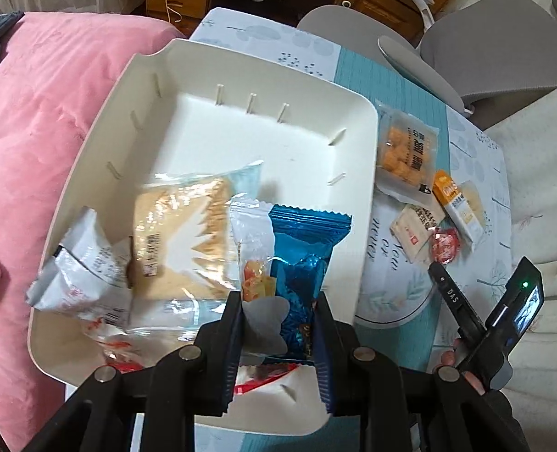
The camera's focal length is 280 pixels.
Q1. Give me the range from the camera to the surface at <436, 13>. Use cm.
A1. Around 66.7 cm

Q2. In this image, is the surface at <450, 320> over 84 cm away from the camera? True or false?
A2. False

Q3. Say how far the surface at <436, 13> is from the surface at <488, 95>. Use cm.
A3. Around 51.3 cm

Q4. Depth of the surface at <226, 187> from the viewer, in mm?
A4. Around 231 mm

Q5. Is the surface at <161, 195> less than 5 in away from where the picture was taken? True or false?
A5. False

